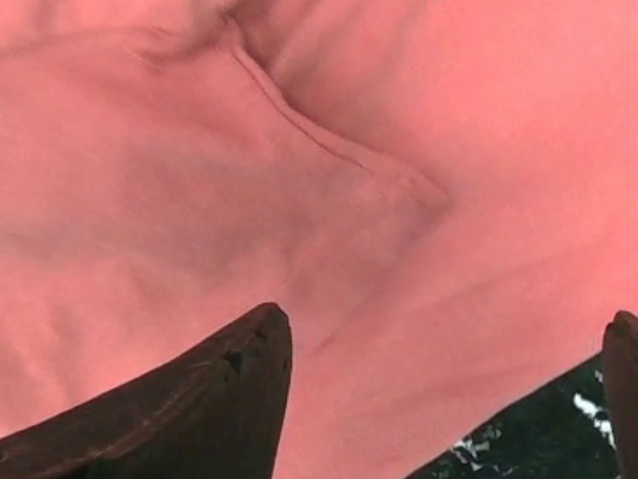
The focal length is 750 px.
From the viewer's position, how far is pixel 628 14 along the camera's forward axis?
0.18 metres

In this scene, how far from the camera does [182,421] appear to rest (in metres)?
0.10

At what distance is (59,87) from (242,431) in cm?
11.3

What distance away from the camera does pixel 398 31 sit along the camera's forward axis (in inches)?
7.19

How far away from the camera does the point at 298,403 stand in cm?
23.9

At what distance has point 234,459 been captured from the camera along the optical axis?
0.382 feet

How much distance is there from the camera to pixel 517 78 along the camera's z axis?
187 mm

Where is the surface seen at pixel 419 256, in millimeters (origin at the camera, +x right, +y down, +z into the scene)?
(29, 5, 214)

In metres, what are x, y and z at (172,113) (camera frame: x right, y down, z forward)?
(-0.036, -0.032, 0.198)

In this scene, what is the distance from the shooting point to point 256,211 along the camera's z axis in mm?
215

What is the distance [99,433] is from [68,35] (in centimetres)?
12.6

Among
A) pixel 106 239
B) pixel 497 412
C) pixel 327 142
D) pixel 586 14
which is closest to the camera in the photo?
pixel 586 14

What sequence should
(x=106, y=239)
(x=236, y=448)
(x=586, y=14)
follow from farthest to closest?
(x=106, y=239) → (x=586, y=14) → (x=236, y=448)

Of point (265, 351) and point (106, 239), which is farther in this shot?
point (106, 239)

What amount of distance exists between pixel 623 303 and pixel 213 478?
0.492 feet

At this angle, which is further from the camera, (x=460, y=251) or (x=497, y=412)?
(x=497, y=412)

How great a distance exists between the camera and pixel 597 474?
26.1cm

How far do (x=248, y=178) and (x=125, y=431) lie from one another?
0.413 ft

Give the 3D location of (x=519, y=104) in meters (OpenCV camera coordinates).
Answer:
(0.053, -0.035, 0.190)

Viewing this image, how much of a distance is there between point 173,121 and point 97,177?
1.10 inches

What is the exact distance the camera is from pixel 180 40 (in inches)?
7.38

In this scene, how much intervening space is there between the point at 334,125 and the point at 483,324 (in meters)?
0.08

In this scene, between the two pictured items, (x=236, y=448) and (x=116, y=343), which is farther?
(x=116, y=343)
